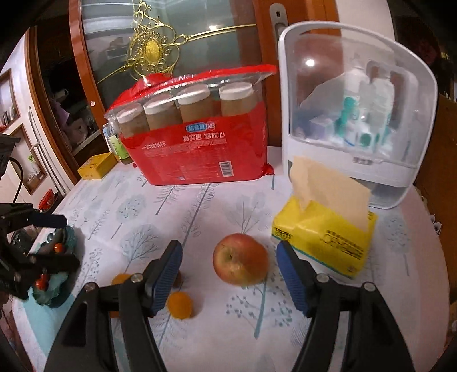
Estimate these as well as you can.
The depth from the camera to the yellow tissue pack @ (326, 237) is 0.175 m.
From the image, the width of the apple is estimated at 0.068 m.
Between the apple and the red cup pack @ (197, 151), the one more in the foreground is the apple.
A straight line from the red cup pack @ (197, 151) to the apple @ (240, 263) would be 0.205 m long.
